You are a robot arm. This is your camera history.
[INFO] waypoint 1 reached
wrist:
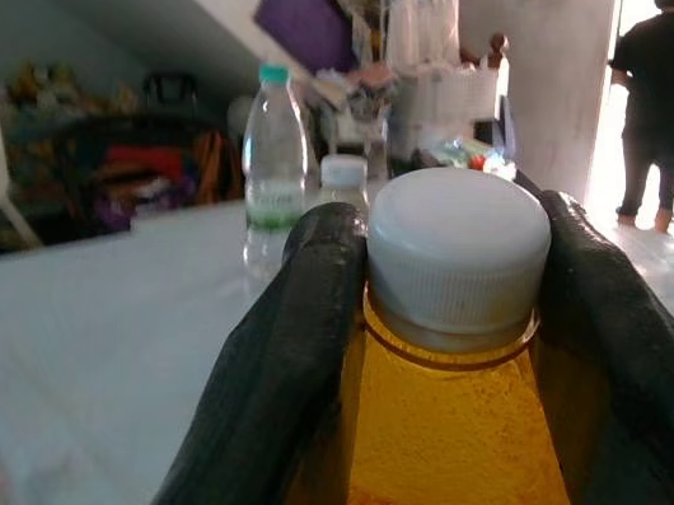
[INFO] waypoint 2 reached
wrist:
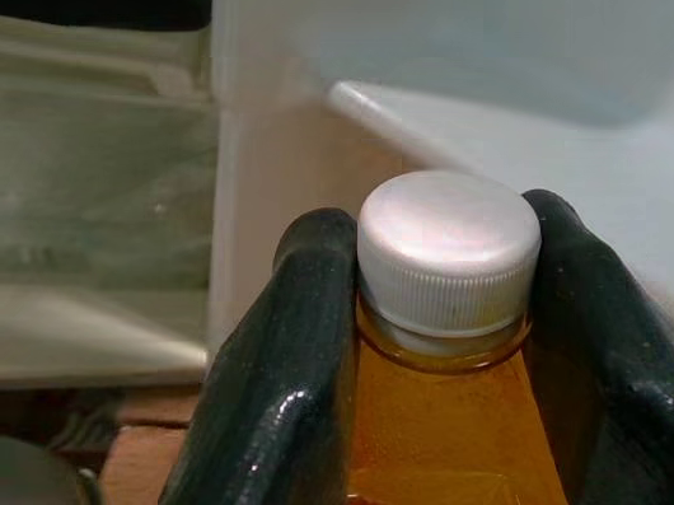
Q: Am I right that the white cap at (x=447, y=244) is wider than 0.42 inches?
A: yes
